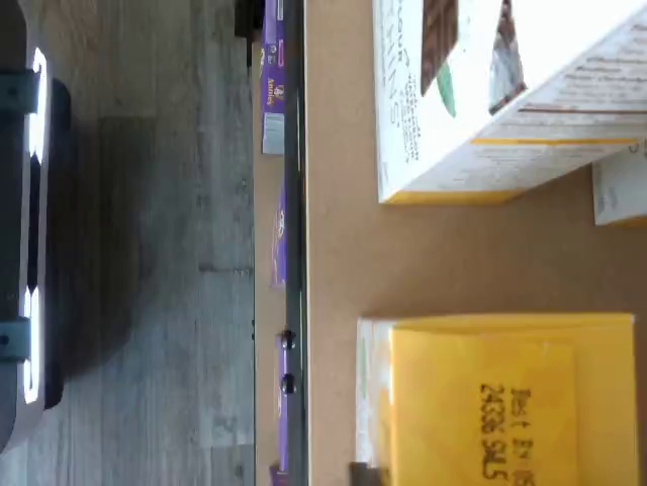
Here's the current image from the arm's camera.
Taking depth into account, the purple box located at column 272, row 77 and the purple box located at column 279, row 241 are 0.19 m apart.
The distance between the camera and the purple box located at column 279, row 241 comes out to 0.74 m.
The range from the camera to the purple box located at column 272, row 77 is 0.72 m.
